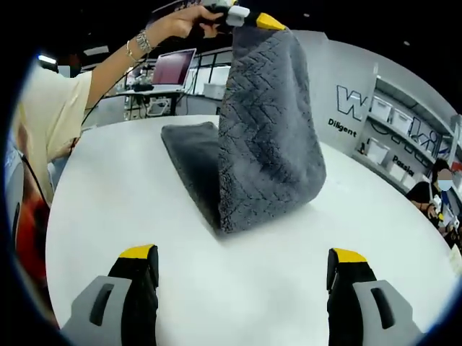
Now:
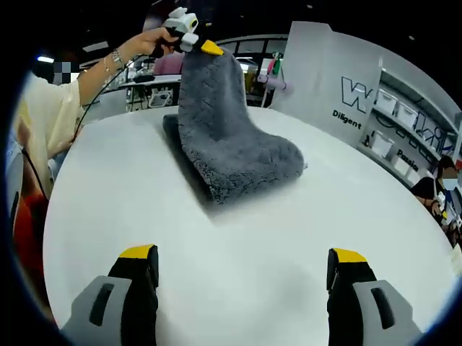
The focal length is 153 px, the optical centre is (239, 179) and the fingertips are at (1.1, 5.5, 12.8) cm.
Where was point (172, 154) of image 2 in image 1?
[173, 166]
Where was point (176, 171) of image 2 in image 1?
[179, 184]
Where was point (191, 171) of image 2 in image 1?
[195, 183]
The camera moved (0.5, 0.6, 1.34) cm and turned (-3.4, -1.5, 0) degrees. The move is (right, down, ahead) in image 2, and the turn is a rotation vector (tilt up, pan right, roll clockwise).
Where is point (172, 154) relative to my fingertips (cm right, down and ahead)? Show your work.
Same point in image 1: (173, 166)
Lens distortion: small
Corrected for the turn = (173, 166) rotated by (3.4, 1.5, 0) degrees = (177, 157)
Shift in x = 177 - 172 = 5 px, too small to triangulate
Depth ≈ 25.7 cm
Right of the camera ≈ -12.3 cm
Down from the camera ≈ -4.6 cm
Offset = (right, down, depth) - fingertips = (-12.3, -4.6, 25.7) - (1.1, 5.5, 12.8) = (-13.4, -10.1, 12.9) cm
Between the fingers? no
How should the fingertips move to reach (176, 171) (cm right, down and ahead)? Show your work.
Same point in image 1: (179, 184)
Lens distortion: small
Corrected for the turn = (179, 184) rotated by (3.4, 1.5, 0) degrees = (184, 175)
Shift in x = 184 - 176 = 8 px, too small to triangulate
Depth ≈ 21.9 cm
Right of the camera ≈ -9.6 cm
Down from the camera ≈ -1.2 cm
Offset = (right, down, depth) - fingertips = (-9.6, -1.2, 21.9) - (1.1, 5.5, 12.8) = (-10.7, -6.7, 9.1) cm
Between the fingers? no
